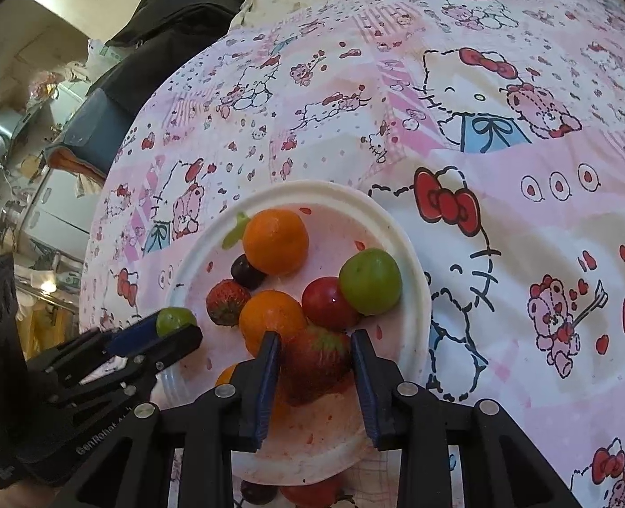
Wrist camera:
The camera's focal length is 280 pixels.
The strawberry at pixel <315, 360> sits 4.0 in from the camera.
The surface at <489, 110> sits 5.6 in from the camera.
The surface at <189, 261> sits 8.5 in from the camera.
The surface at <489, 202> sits 4.8 in from the camera.
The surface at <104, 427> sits 2.9 in from the camera.
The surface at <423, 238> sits 5.9 in from the camera.
